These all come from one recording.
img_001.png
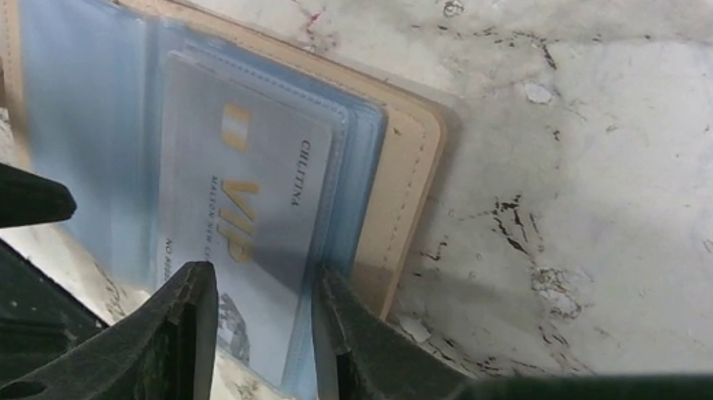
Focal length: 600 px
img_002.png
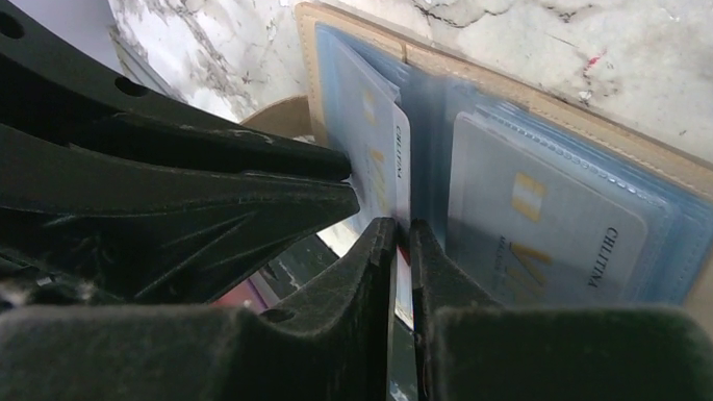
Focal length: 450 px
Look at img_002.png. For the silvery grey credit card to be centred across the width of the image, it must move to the left.
